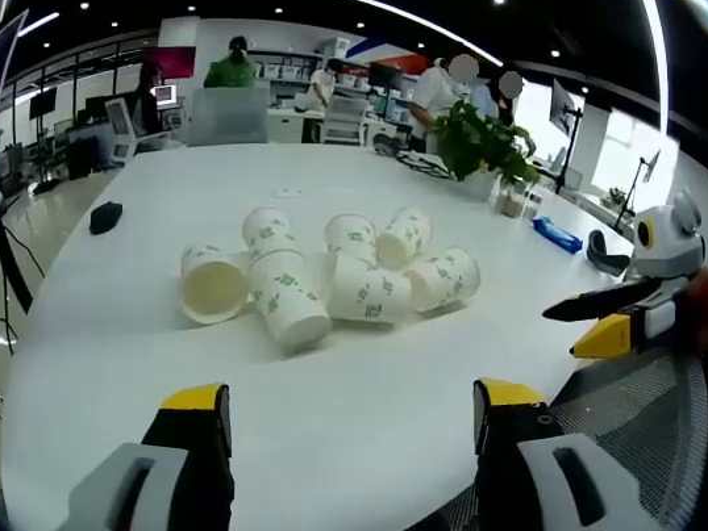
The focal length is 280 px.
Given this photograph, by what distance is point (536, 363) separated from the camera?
0.287m

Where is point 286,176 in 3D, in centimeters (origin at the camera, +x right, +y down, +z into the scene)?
(-17.9, -23.4, 69.4)

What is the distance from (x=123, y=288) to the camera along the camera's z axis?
272 millimetres

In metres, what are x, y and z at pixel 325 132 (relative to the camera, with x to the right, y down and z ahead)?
(-0.305, -1.444, 2.759)

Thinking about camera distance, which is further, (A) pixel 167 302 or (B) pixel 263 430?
(A) pixel 167 302

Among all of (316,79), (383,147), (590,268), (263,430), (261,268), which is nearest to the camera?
(263,430)

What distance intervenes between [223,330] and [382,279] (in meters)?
0.177

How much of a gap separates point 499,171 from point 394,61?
209.86 inches

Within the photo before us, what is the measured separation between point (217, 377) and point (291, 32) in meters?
5.113

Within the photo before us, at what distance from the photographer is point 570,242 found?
2.069ft

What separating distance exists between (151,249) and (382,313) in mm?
357

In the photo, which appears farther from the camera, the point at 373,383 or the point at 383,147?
the point at 383,147

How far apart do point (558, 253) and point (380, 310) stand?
0.632m

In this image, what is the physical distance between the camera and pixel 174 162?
710mm

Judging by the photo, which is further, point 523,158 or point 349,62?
point 349,62

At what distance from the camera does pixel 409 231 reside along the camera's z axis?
1.320 feet

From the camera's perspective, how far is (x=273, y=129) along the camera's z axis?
7.965 ft

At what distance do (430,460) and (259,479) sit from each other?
13.8cm

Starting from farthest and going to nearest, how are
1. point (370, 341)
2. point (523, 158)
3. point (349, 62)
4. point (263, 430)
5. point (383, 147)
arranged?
point (349, 62), point (383, 147), point (523, 158), point (370, 341), point (263, 430)

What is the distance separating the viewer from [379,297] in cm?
27.6

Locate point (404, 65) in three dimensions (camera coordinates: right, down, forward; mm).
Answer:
(1060, -4122, 4581)

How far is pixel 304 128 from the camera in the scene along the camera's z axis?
271.8 cm

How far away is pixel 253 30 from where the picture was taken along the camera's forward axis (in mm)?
3026
